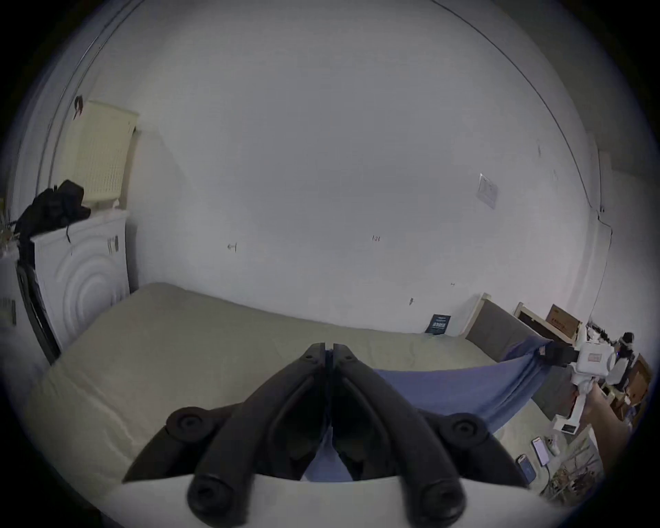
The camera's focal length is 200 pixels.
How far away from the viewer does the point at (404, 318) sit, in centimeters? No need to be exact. The point at (404, 318) sits about 107 cm away.
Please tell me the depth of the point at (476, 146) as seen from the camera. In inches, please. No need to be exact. It's 32 in away.
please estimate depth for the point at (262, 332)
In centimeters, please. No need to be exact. The point at (262, 332) sits about 73 cm away.
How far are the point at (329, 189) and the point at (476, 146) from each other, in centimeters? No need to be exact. I get 96 cm.
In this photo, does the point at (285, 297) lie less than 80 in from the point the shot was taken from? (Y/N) Y
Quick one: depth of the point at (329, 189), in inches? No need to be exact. 32 in from the camera.
